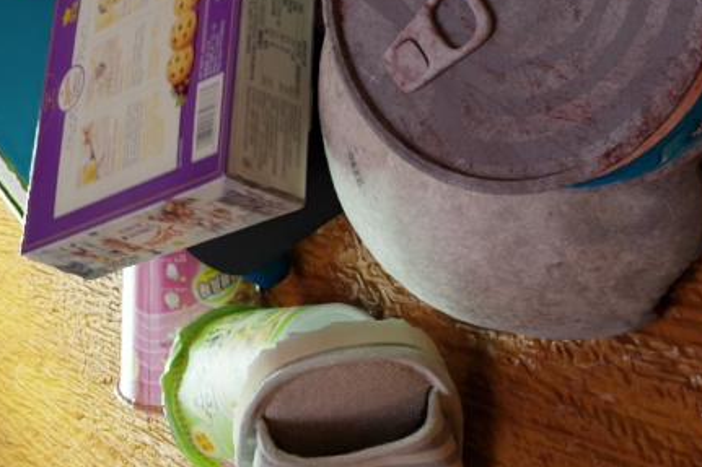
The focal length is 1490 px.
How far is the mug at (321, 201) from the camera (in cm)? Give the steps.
Opposite edges: (320, 36), (193, 255)
Actual size ≈ 11.4 cm
Size in the image = sqrt((320 - 193)^2 + (255 - 36)^2) = 253 px
Distance = focal length * actual size / size in the image = 1490 * 11.4 / 253 = 67.1 cm
